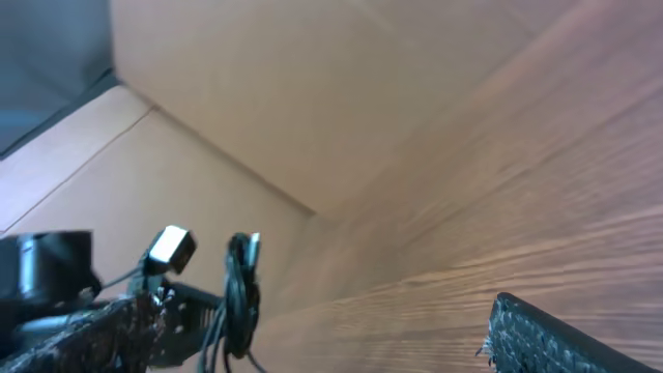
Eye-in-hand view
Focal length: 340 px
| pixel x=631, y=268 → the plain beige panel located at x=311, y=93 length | 25.5 inches. |
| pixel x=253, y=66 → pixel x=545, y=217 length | 26.1 inches. |
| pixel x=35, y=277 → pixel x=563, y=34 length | 25.1 inches. |
